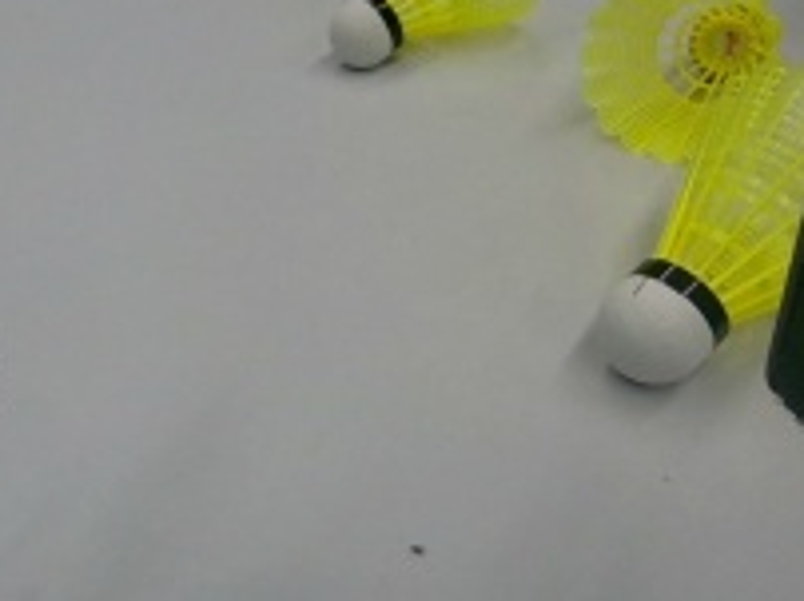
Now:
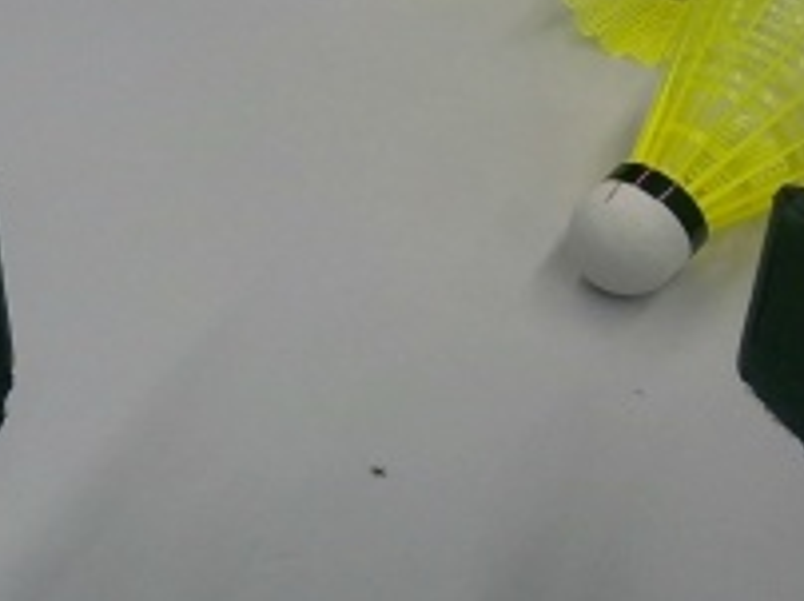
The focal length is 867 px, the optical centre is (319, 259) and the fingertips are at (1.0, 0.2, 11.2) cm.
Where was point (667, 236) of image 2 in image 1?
[692, 329]
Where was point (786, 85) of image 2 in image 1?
[801, 190]
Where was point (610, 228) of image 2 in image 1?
[637, 321]
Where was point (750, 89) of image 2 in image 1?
[767, 193]
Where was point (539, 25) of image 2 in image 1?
[563, 123]
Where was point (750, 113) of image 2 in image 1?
[768, 214]
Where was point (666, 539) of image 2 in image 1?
out of view
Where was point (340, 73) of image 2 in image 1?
[373, 165]
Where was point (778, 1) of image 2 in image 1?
[791, 113]
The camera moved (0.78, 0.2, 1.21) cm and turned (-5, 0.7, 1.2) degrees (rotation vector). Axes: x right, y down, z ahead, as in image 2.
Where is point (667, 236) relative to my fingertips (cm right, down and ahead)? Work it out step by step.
Match in image 1: (692, 329)
Lens distortion: small
Corrected for the turn = (692, 329) rotated by (5, -0.7, -1.2) degrees = (679, 245)
Parallax in x = 679 - 667 = 12 px
Pixels from centre = 679 - 319 = 360 px
Depth = (focal length * move right - pixels from centre * move ahead) / parallax = (867 * 0.78 - 360 * 1.21) / 12 = (676.26 - 435.6) / 12 = 240.66 / 12 = 20.1 cm
Right of the camera = (x - centre x) * depth / focal length = (667 - 319) * 20.1 / 867 = 8.1 cm
Down from the camera = (y - centre y) * depth / focal length = (236 - 259) * 20.1 / 867 = -0.5 cm
Offset = (right, down, depth) - fingertips = (8.1, -0.5, 20.1) - (1.0, 0.2, 11.2) = (7.1, -0.7, 8.9) cm
Would the fingertips close on that exact spot? no
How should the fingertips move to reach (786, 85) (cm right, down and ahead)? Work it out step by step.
Match in image 1: (801, 190)
Lens distortion: small
Corrected for the turn = (801, 190) rotated by (5, -0.7, -1.2) degrees = (790, 104)
Parallax in y = 104 - 85 = 19 px
Pixels from centre = 104 - 259 = -155 px
Depth = (focal length * move down - pixels from centre * move ahead) / parallax = (867 * 0.2 - (-155) * 1.21) / 19 = (173.4 - (-187.55)) / 19 = 360.95 / 19 = 19.0 cm
Right of the camera = (x - centre x) * depth / focal length = (786 - 319) * 19.0 / 867 = 10.2 cm
Down from the camera = (y - centre y) * depth / focal length = (85 - 259) * 19.0 / 867 = -3.8 cm
Offset = (right, down, depth) - fingertips = (10.2, -3.8, 19.0) - (1.0, 0.2, 11.2) = (9.2, -4.0, 7.8) cm
Would the fingertips close on that exact spot? no
